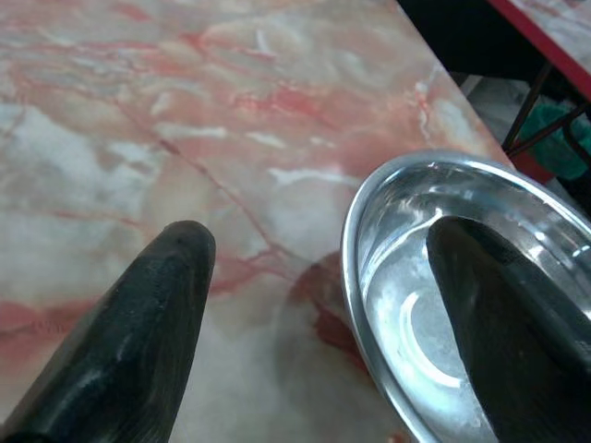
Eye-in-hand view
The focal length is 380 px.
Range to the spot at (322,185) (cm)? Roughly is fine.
The spot at (322,185) sits about 20 cm away.

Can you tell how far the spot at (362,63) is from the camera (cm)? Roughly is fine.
Looks like 29 cm.

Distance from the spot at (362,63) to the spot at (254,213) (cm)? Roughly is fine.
~18 cm

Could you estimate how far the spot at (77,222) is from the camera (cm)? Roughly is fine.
It's 15 cm away.

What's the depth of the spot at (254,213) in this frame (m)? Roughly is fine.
Approximately 0.18 m.

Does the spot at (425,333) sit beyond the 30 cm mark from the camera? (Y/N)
N

